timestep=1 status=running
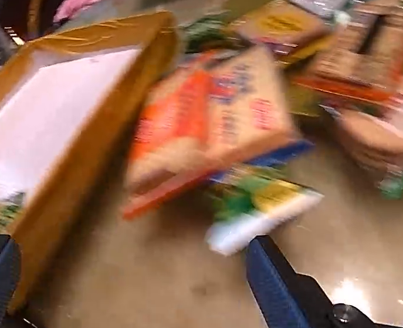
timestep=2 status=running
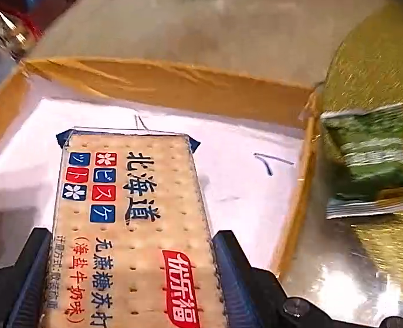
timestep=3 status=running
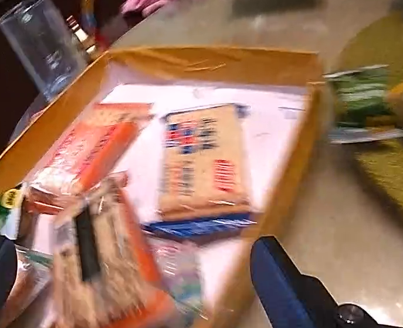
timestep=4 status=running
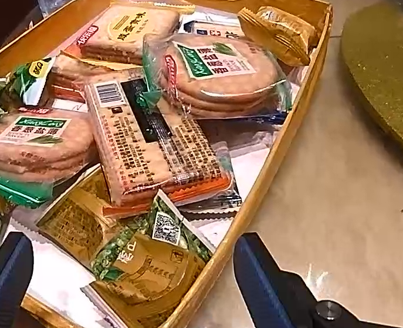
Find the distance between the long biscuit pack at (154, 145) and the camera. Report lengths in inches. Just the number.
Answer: 7.1
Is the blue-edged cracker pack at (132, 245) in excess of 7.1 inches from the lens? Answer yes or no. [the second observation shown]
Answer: No.
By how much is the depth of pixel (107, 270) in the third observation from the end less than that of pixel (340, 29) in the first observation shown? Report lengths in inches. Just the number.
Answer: 5.5
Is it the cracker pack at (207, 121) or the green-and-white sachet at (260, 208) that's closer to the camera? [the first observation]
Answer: green-and-white sachet
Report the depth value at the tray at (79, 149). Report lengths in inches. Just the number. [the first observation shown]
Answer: 9.2
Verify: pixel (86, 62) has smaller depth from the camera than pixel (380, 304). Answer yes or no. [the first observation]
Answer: No.
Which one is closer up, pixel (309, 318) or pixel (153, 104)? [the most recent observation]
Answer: pixel (309, 318)
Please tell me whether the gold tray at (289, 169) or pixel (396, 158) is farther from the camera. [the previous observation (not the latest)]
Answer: pixel (396, 158)
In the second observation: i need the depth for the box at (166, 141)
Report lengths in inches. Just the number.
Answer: 6.2
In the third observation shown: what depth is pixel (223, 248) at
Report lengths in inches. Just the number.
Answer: 8.5
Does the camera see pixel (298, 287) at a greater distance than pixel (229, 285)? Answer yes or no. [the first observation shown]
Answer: No.
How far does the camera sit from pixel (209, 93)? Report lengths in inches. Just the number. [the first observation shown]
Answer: 9.7
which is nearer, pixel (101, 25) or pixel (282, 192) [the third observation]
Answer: pixel (282, 192)
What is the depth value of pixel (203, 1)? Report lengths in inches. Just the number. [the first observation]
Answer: 20.5
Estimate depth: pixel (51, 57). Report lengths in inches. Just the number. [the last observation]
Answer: 10.1
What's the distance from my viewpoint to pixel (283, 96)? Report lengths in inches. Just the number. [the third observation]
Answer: 11.5
